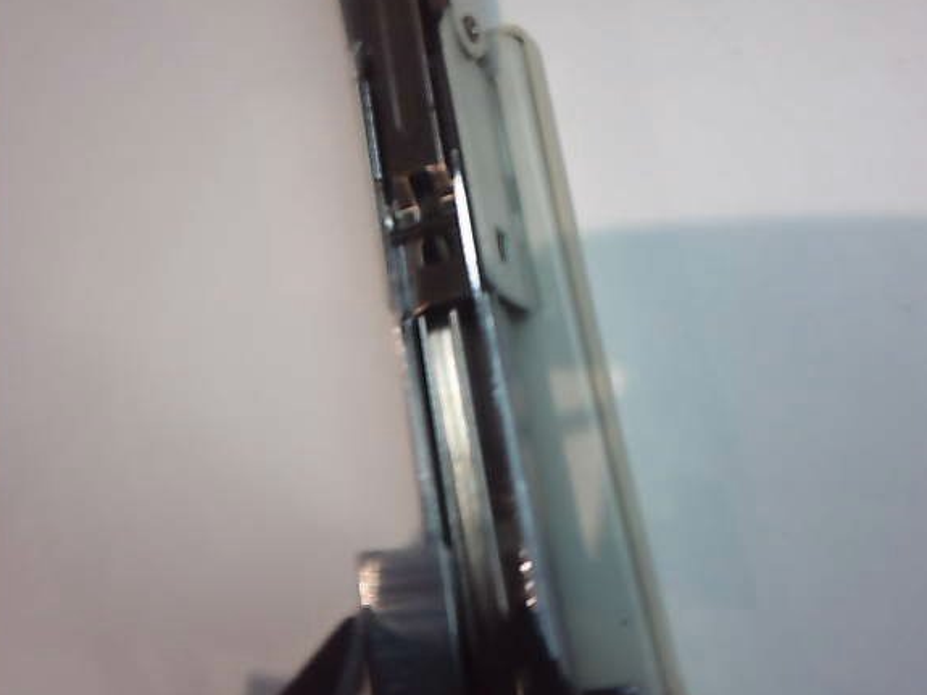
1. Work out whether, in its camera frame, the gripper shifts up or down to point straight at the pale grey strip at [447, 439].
up
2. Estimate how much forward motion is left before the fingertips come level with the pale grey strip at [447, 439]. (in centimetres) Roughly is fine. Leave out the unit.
2
